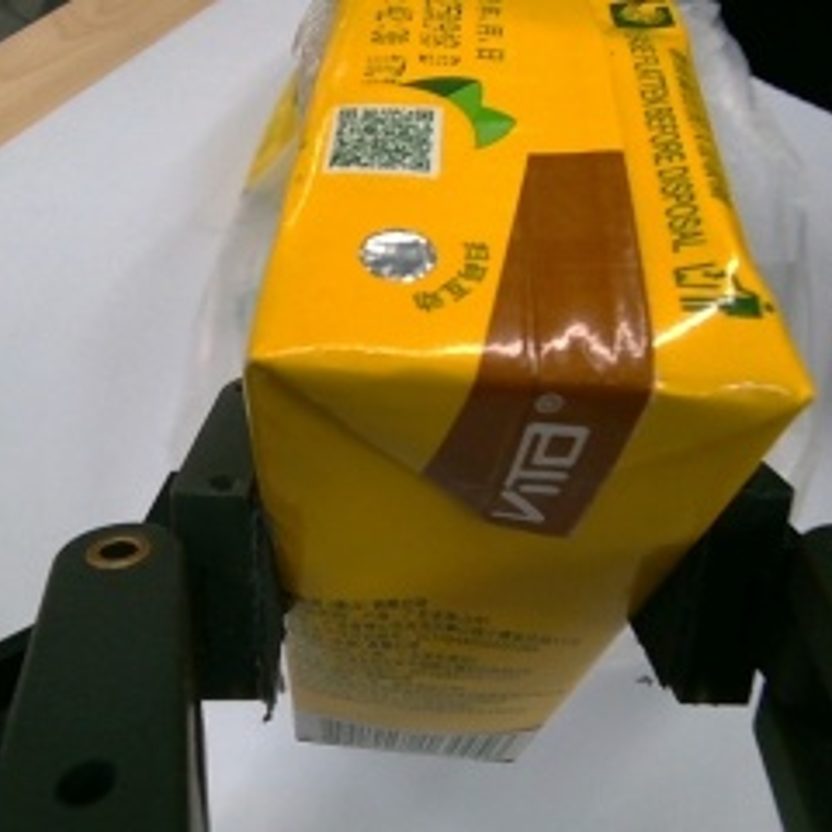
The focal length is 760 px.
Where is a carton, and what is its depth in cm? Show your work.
Pixel: (507, 348)
Edge pixels: (247, 379), (806, 379)
Size in pixels = 806 - 247 = 559 px
True size ≈ 4.4 cm
Depth = focal length · true size / size in pixels = 760 · 4.4 / 559 = 6.0 cm
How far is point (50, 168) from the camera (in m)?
0.325
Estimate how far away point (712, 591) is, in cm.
7.8
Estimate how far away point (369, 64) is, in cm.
8.0
